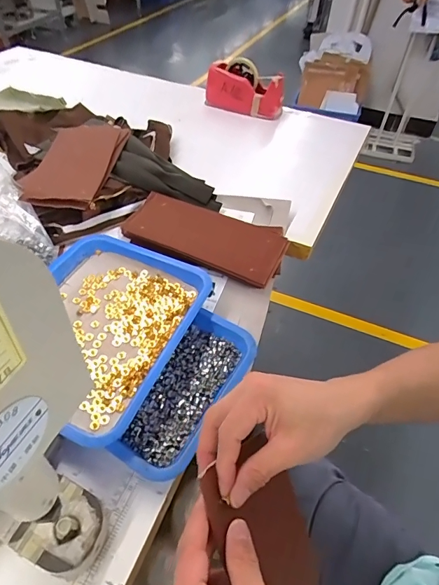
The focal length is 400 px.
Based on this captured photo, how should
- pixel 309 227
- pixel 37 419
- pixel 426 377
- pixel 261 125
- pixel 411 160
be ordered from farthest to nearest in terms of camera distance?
pixel 411 160 > pixel 309 227 > pixel 261 125 > pixel 426 377 > pixel 37 419

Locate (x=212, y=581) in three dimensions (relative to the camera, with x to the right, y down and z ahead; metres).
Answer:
(-0.005, 0.212, 0.293)

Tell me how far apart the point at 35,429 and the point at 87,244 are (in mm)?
410

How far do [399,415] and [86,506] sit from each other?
1.022 feet

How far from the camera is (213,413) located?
1.110 feet

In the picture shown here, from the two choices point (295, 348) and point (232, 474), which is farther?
point (295, 348)

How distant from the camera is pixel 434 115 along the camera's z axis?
8.012 feet

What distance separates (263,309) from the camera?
588 mm

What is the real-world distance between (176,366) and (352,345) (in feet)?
3.495

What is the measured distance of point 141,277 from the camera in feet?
1.902

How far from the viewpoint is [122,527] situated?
1.314ft

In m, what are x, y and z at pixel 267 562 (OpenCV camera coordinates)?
(0.060, 0.343, 0.508)

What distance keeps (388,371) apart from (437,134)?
98.38 inches

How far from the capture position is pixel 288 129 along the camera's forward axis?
3.311ft

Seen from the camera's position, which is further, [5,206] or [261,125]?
[261,125]

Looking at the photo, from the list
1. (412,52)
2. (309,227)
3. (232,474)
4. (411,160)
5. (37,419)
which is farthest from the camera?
(411,160)

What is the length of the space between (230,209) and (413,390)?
17.91 inches

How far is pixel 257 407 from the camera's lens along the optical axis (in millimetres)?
312

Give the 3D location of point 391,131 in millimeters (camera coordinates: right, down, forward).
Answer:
(989, -930, 2314)

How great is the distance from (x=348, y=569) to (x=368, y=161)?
2127mm

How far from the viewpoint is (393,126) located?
2329mm

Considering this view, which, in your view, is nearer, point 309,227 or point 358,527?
point 358,527

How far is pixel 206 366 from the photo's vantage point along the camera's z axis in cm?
52.4
